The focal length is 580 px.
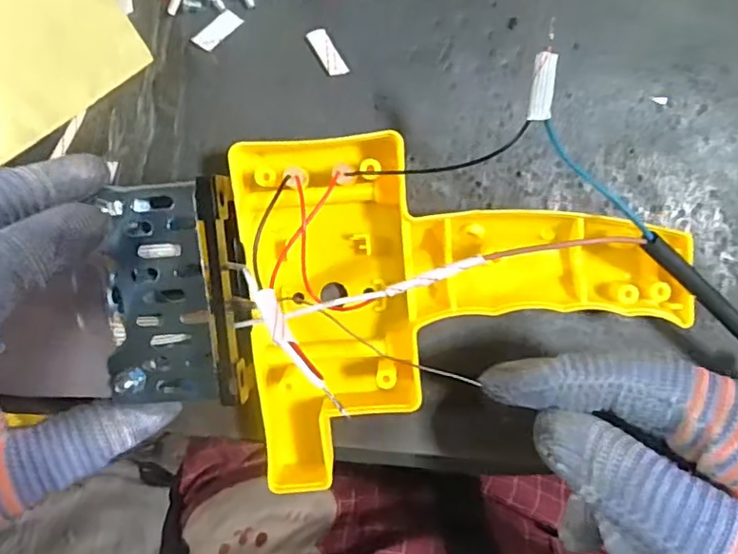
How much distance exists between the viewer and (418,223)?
0.674ft

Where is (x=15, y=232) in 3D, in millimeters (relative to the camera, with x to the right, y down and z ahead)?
(-97, -12, 159)

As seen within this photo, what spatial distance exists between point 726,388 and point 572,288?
0.056 m

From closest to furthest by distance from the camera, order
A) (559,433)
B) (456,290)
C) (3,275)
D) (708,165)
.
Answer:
(3,275), (559,433), (456,290), (708,165)

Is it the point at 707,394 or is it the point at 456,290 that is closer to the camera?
the point at 707,394

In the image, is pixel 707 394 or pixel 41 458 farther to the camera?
pixel 41 458

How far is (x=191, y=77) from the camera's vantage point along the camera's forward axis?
0.720 ft

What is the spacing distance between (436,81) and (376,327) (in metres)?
0.098

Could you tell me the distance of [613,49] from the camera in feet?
0.737

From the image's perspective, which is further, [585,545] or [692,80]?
[692,80]

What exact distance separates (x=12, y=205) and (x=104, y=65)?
2.54 inches

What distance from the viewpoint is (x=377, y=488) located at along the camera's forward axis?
0.377 m

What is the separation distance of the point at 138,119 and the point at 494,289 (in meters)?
0.148

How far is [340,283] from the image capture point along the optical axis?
22.5cm

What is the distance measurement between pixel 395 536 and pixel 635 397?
205 millimetres

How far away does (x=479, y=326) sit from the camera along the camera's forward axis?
9.19 inches

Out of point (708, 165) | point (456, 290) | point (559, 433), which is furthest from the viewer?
point (708, 165)

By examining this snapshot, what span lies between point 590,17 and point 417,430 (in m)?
0.175

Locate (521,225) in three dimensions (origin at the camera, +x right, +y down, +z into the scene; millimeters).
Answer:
(55, -19, 210)

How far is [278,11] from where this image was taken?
0.712 feet

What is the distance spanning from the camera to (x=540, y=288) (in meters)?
0.211

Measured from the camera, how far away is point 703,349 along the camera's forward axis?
0.240 metres

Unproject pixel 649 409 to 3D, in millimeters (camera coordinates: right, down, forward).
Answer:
(85, 40, 177)
